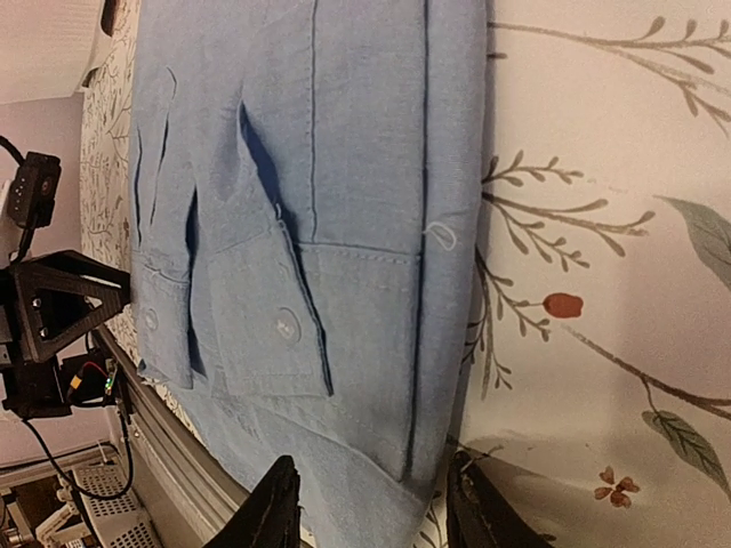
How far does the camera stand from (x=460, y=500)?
7.7 centimetres

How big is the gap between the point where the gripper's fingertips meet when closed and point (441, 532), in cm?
3.6

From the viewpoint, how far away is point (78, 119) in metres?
0.489

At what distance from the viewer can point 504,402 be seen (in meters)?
0.083

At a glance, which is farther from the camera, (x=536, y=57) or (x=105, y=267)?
(x=105, y=267)

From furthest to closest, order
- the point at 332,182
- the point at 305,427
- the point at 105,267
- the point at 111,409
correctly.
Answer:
the point at 111,409 → the point at 105,267 → the point at 305,427 → the point at 332,182

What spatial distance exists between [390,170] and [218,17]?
0.397ft

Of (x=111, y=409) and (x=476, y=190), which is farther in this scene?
(x=111, y=409)

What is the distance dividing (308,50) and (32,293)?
0.239 metres

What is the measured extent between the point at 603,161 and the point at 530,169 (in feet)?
0.051

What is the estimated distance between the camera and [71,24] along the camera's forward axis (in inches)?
11.01

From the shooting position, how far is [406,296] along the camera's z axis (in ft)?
0.281

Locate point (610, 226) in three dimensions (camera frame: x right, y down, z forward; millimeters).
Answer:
(46, -9, 64)

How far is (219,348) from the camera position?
0.486 ft

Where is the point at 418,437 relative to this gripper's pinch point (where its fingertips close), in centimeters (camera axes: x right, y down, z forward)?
(1.1, -1.1, -0.4)

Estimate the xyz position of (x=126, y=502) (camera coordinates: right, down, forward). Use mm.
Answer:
(-440, 422, 529)

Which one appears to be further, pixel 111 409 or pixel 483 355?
pixel 111 409

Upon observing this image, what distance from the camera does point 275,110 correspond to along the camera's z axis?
0.107 metres

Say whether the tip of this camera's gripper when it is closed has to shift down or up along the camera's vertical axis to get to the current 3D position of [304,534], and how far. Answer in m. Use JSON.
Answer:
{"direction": "down", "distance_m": 0.073}

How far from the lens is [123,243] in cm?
29.1

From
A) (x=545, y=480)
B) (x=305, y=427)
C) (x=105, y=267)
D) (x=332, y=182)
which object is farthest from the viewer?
(x=105, y=267)

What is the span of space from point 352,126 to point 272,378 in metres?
0.086

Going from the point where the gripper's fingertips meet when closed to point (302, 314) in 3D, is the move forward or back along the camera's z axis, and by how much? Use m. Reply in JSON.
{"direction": "forward", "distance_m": 0.019}

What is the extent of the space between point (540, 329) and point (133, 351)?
362 mm

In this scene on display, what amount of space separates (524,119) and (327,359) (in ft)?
0.261

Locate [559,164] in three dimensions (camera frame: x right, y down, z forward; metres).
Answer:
(0.038, -0.021, 0.069)

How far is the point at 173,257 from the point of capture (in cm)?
16.9
